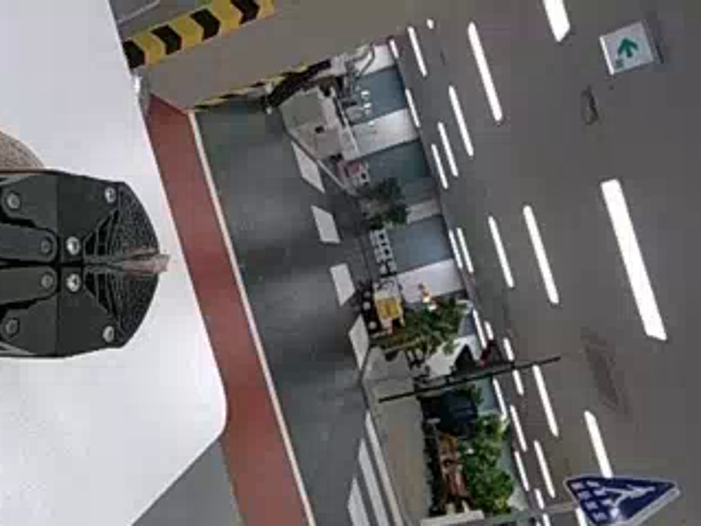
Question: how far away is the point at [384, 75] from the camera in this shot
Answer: 11.12 m.

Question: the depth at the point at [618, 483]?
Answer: 2.69 m.

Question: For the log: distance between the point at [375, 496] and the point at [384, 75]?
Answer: 9.18 m.

